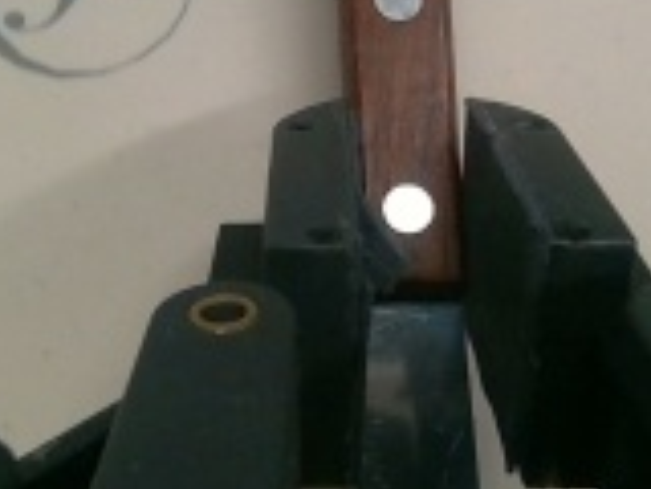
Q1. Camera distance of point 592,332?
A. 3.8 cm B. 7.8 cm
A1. B. 7.8 cm

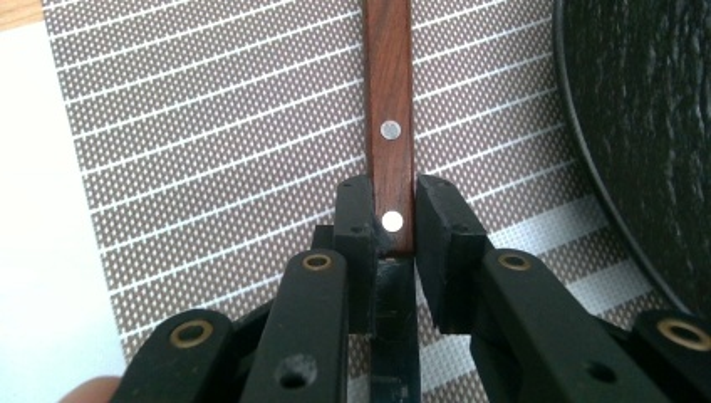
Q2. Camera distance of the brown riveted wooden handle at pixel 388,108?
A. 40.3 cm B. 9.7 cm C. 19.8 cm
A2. B. 9.7 cm

